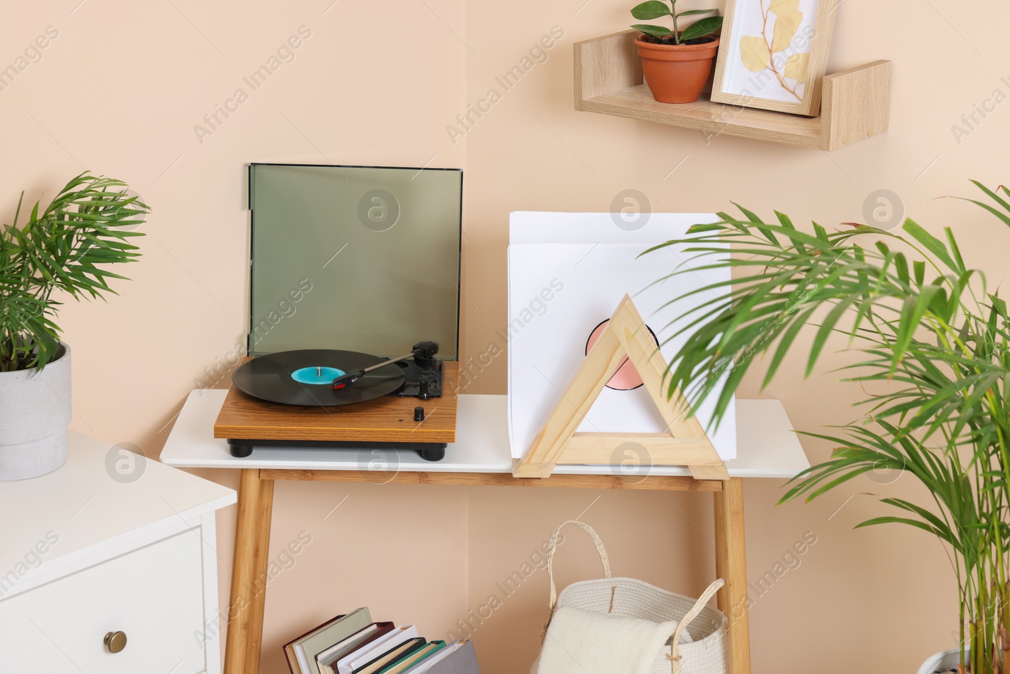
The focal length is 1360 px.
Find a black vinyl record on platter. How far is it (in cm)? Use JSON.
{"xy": [314, 377], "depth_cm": 234.8}
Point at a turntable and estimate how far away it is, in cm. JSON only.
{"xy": [350, 311], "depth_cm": 258.8}
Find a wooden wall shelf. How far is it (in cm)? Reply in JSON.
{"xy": [635, 100], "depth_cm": 240.5}
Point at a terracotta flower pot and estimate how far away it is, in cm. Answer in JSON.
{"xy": [677, 69], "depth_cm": 232.2}
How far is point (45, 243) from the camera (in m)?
1.930
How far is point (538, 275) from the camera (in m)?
2.195
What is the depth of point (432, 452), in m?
2.223
